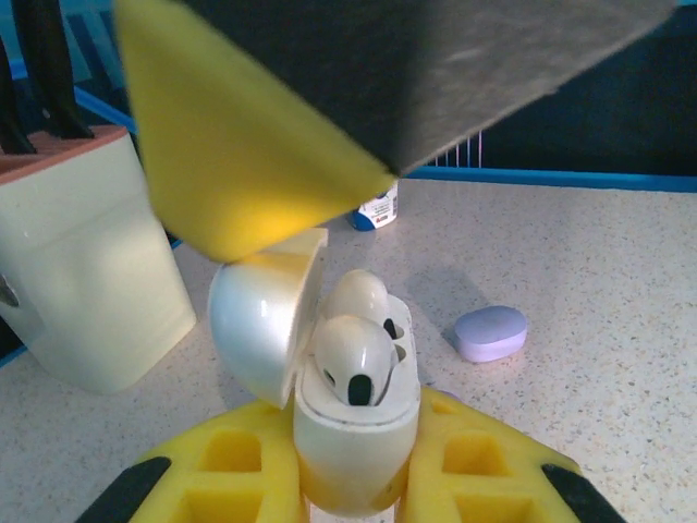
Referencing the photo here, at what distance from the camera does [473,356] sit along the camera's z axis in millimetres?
336

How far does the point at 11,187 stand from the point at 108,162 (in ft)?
0.230

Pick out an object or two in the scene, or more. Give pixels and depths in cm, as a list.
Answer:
- open white case (355, 441): 5.8 cm

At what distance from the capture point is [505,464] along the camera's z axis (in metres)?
0.060

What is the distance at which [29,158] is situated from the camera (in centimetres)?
30.8

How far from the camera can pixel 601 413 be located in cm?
28.7

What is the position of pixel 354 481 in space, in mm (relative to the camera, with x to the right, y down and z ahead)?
(1, 32, 61)

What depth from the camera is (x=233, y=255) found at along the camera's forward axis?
6.4 cm

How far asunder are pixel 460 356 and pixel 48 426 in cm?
35.0

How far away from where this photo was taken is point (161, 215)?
0.210ft

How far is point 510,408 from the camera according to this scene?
302 millimetres

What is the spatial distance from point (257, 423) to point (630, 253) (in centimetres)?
47.4

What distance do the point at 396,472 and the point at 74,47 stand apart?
61.0 cm

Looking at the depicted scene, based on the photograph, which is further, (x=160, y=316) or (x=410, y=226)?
(x=410, y=226)

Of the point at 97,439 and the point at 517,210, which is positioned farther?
the point at 517,210

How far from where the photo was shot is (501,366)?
0.335 meters

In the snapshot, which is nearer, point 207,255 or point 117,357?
point 207,255

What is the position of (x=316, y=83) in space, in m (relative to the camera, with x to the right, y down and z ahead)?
(-0.003, -0.017, 0.041)
